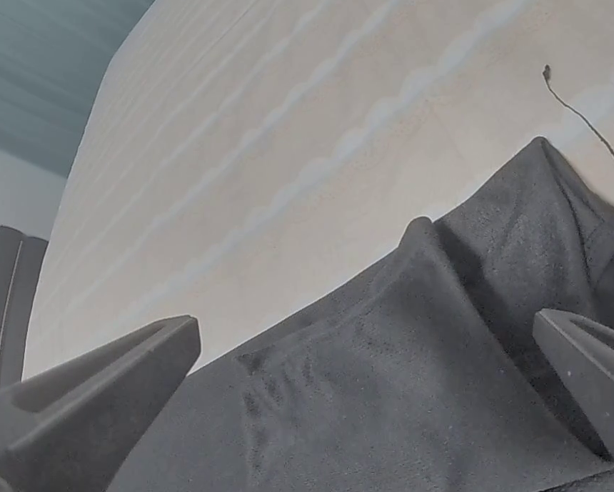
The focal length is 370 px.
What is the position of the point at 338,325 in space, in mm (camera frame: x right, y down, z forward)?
(14, 37, 174)

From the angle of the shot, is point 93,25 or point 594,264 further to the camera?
point 93,25

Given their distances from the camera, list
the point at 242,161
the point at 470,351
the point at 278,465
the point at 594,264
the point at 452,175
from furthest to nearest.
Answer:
the point at 242,161, the point at 278,465, the point at 452,175, the point at 470,351, the point at 594,264

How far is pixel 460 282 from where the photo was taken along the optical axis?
0.425ft

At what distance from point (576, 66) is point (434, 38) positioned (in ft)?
0.283

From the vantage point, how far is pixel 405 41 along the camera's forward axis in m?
0.195

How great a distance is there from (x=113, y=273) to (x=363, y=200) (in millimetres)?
372

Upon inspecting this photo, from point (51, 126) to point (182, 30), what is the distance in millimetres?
1837

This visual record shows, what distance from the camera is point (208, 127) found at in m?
0.354

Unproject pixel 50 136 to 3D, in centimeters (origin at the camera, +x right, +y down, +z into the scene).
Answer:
(-156.6, -55.1, 195.7)

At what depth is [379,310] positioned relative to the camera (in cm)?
15.7

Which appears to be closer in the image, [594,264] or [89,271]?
[594,264]

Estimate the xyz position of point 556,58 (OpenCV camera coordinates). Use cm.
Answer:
(11.2, -7.8, 12.7)

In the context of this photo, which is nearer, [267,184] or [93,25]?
[267,184]

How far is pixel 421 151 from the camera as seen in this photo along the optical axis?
0.173 metres

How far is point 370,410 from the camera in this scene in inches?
5.92

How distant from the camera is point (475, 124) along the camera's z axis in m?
0.154

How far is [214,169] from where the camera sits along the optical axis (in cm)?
32.1

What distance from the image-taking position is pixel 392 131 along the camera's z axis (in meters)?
0.189

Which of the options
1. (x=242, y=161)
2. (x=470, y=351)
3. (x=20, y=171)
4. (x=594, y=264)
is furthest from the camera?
(x=20, y=171)

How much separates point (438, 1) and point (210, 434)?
29.8cm

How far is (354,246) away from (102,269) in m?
0.417

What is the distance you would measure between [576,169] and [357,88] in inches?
5.60
